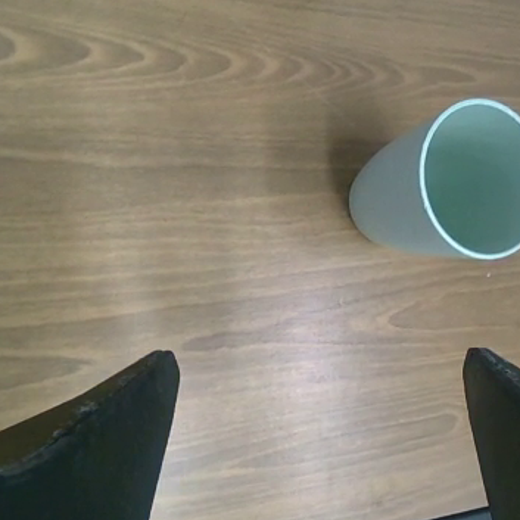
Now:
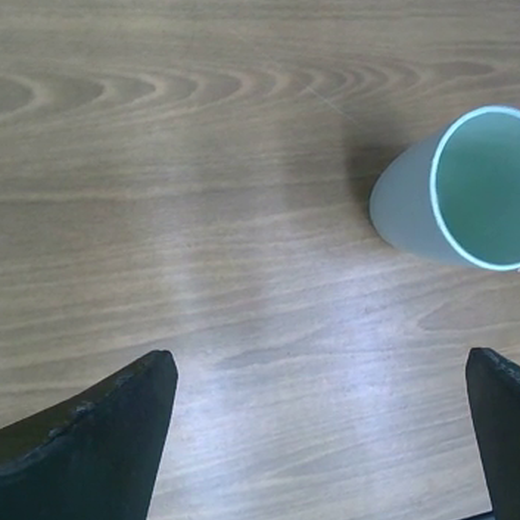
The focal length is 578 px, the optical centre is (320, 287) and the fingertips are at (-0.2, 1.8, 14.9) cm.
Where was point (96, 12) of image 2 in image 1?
out of view
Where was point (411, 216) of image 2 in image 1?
[395, 202]
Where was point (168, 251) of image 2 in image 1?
[143, 223]
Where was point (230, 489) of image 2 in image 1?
[188, 477]
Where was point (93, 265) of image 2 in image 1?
[64, 231]
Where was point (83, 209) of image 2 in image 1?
[58, 172]
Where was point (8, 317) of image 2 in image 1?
out of view
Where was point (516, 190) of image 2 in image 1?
[498, 185]
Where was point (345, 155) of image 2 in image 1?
[328, 145]
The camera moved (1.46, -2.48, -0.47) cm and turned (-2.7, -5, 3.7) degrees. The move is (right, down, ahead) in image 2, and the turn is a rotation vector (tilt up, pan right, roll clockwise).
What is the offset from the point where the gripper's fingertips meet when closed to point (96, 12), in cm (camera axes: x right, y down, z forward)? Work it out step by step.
Match in image 1: out of view, so can't triangulate
Depth ≈ 31.6 cm
Right of the camera = (x − centre x) × depth / focal length = (96 − 320) × 31.6 / 578 = -12.2 cm
Down from the camera = (y − centre y) × depth / focal length = (12 − 287) × 31.6 / 578 = -15.0 cm
From the fingertips = (right, down, depth) − fingertips = (-12.2, -15.0, 31.6) − (-0.2, 1.8, 14.9) = (-12.0, -16.8, 16.7) cm
Is that point where the fingertips would close? no
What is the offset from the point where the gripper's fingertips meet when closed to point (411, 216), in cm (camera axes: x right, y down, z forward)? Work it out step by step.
Match in image 1: (395, 202)
Lens distortion: small
Corrected for the turn = (395, 202) rotated by (2.7, 5, -3.7) degrees = (441, 166)
Shift in y = 166 − 216 = -50 px
Pixels from centre = 166 − 287 = -121 px
Depth = (focal length × move down − pixels from centre × move ahead) / shift = (578 × (-2.48) − (-121) × (-0.47)) / (-50) = (-1433.44 − 56.87) / (-50) = -1490.31 / (-50) = 29.8 cm
Right of the camera = (x − centre x) × depth / focal length = (411 − 320) × 29.8 / 578 = 4.7 cm
Down from the camera = (y − centre y) × depth / focal length = (216 − 287) × 29.8 / 578 = -3.7 cm
From the fingertips = (right, down, depth) − fingertips = (4.7, -3.7, 29.8) − (-0.2, 1.8, 14.9) = (4.9, -5.5, 14.9) cm
Is that point where the fingertips would close? no
